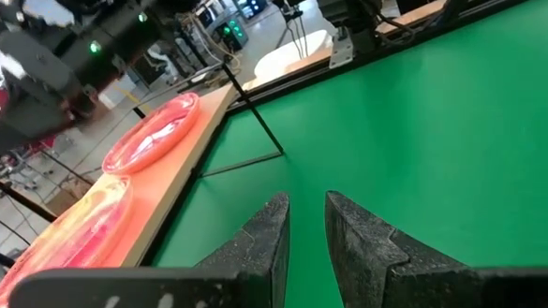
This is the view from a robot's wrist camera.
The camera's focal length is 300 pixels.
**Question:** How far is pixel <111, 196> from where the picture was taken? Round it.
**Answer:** Seen from the camera, pixel <111, 196> lies at a depth of 0.36 metres.

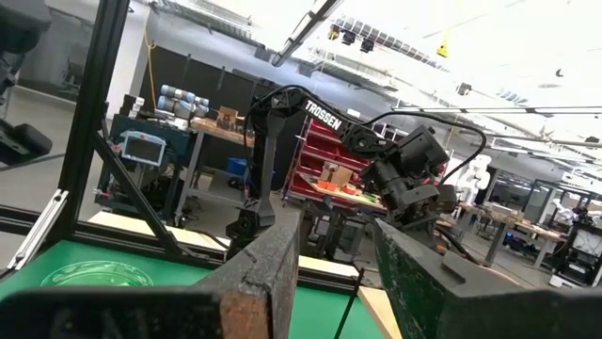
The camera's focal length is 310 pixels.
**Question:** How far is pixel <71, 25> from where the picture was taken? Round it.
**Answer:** Seen from the camera, pixel <71, 25> lies at a depth of 4.10 metres.

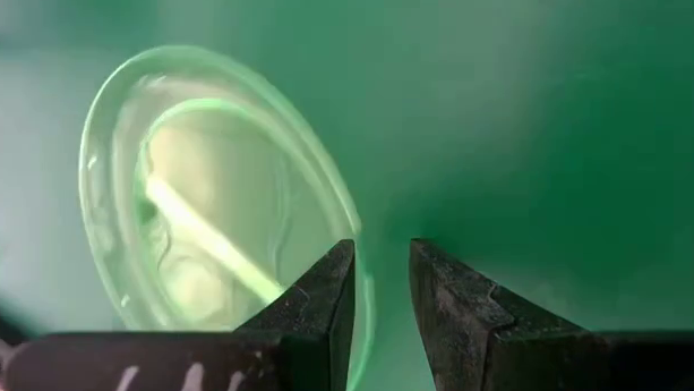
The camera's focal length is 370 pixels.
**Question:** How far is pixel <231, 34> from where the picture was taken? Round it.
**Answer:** Seen from the camera, pixel <231, 34> lies at a depth of 0.13 metres.

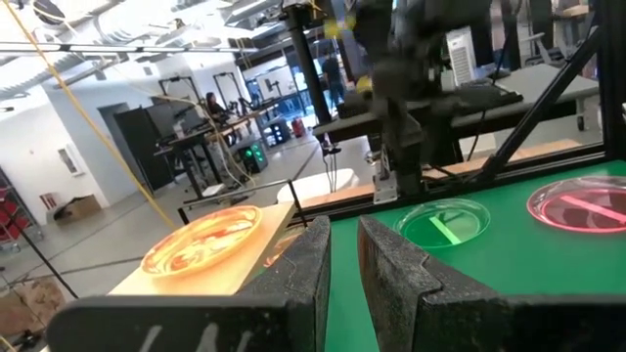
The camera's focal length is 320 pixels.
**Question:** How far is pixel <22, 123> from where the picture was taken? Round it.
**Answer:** Seen from the camera, pixel <22, 123> lies at a depth of 5.09 metres.

